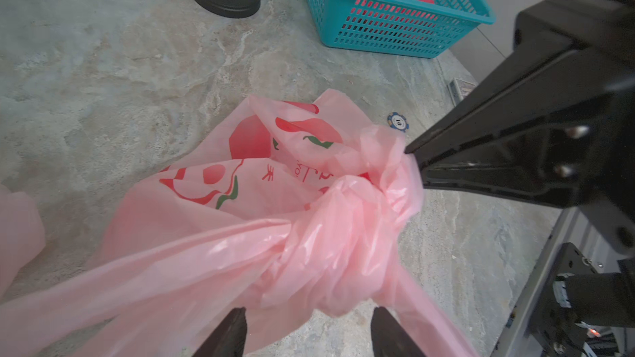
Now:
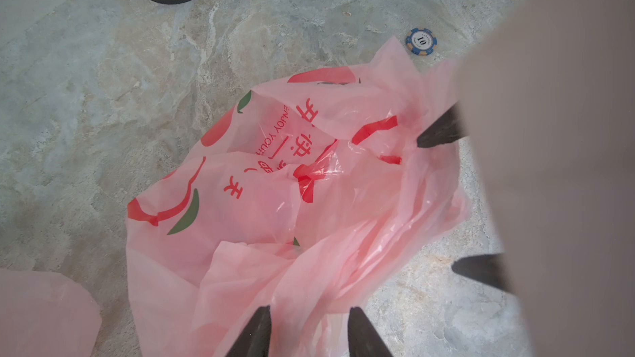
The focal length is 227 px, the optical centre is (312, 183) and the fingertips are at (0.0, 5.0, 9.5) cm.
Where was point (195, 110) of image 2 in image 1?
[206, 98]
